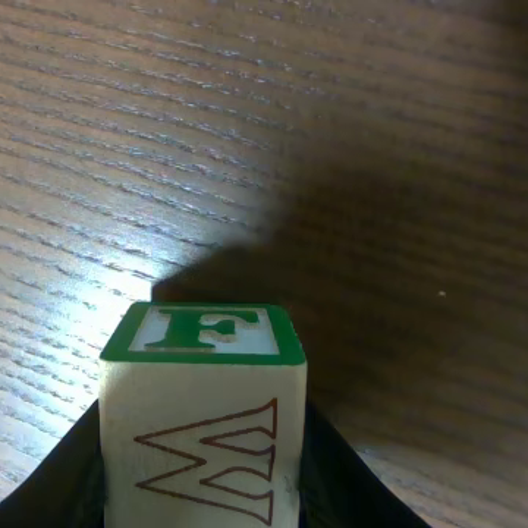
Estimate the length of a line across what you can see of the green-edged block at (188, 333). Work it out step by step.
Real size ~ 3.1 cm
Opposite edges: (115, 332), (295, 335)
Size in pixels = sqrt((295 - 115)**2 + (335 - 332)**2) = 180 px
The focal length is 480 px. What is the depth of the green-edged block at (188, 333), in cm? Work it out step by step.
Distance from the camera = focal length * real size / size in pixels = 480 * 3.1 / 180 = 8.3 cm
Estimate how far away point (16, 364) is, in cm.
11.1
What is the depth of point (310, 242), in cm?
9.1
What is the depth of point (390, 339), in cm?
9.1
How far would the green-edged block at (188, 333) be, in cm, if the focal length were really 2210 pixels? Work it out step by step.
Distance from the camera = focal length * real size / size in pixels = 2210 * 3.1 / 180 = 38.1 cm
